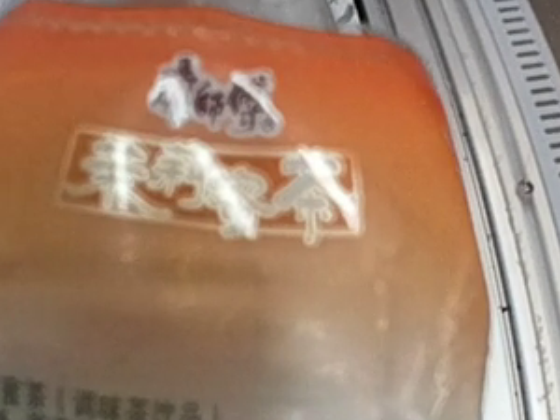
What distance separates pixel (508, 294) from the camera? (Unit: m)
0.38 metres
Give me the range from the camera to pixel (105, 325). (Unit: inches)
2 inches
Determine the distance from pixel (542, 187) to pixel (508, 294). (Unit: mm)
76 millimetres
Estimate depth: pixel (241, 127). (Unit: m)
0.05 metres
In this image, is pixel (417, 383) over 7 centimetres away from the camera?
no
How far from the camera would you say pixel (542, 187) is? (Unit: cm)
40 centimetres
